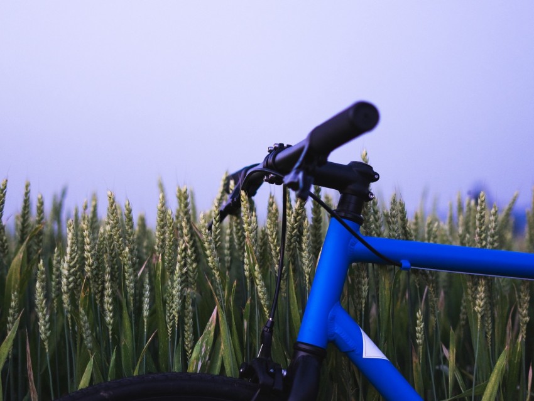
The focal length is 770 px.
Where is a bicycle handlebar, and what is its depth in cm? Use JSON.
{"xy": [310, 154], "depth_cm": 85.1}
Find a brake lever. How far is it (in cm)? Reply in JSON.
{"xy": [237, 192], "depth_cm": 113.2}
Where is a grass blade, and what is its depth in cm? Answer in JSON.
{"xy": [203, 347], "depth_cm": 118.2}
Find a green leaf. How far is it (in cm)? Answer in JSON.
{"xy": [161, 320], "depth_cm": 120.8}
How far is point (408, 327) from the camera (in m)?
1.442
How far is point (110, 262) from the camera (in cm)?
123.0
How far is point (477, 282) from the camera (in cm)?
126.5
